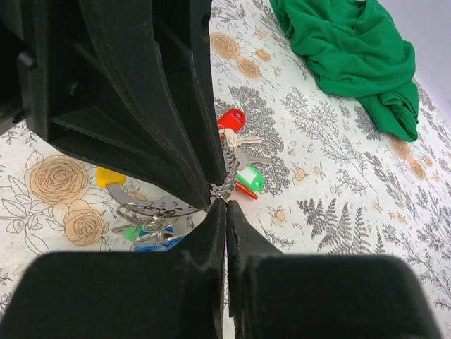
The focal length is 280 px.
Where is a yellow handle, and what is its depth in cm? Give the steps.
Pixel: (106, 176)
Edges: (96, 176), (121, 184)
Size in pixels = √((121 − 96)² + (184 − 176)²) = 26 px
True size ≈ 1.9 cm
Depth = focal length × true size / size in pixels = 280 × 1.9 / 26 = 20.5 cm
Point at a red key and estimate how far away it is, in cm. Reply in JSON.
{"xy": [234, 119], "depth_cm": 28.5}
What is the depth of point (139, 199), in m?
0.218
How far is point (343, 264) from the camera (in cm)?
3.3
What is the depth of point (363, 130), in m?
0.375
